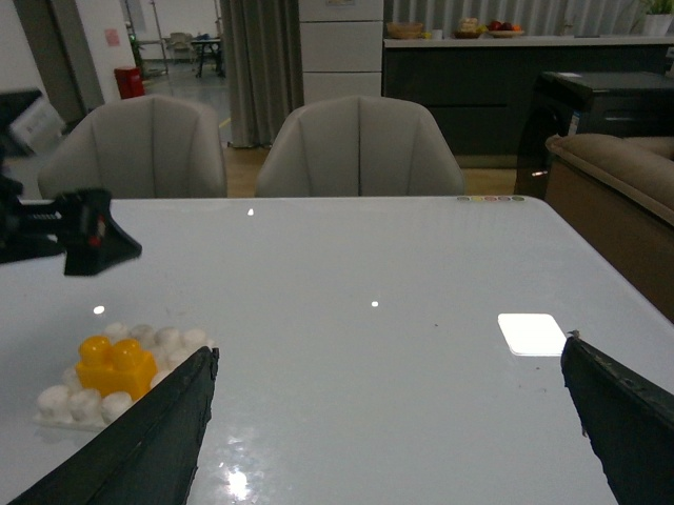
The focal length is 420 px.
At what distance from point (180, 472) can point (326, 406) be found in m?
0.346

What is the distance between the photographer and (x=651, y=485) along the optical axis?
0.244ft

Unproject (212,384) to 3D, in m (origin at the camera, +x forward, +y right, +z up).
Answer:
(0.099, -0.030, -0.030)

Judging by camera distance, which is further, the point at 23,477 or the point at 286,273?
the point at 286,273

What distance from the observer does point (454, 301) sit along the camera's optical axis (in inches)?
22.15

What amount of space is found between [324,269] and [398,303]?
0.133 m

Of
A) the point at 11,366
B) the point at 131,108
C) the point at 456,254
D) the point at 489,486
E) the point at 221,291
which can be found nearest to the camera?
the point at 489,486

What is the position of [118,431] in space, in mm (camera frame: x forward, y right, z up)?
(71, -38, -30)

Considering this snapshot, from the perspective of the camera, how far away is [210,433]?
382mm

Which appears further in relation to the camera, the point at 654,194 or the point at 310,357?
the point at 654,194

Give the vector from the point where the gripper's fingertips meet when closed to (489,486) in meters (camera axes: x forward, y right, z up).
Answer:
(0.239, 0.116, -0.165)

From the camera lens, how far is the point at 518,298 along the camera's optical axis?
0.569 metres

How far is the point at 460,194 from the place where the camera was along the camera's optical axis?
0.918m

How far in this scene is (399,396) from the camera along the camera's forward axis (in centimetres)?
42.2

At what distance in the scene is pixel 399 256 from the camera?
2.213 ft

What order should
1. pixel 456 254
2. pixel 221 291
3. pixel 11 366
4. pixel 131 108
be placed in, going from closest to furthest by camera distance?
pixel 11 366, pixel 221 291, pixel 456 254, pixel 131 108

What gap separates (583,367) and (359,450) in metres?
0.318

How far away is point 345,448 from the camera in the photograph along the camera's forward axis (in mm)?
371

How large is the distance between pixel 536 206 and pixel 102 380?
0.795m

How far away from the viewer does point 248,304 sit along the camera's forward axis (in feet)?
1.843

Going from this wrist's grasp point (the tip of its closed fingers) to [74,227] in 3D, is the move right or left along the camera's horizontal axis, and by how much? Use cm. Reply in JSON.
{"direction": "left", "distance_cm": 21.4}

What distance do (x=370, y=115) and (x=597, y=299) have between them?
0.618m

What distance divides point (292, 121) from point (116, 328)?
64.8 cm

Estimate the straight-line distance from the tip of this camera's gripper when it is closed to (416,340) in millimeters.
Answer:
411

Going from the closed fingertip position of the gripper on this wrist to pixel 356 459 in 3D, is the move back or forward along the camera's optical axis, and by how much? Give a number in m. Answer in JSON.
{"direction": "forward", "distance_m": 0.262}

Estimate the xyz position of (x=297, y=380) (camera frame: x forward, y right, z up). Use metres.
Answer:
(0.441, -0.042, -0.129)

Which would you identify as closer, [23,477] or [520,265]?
[23,477]
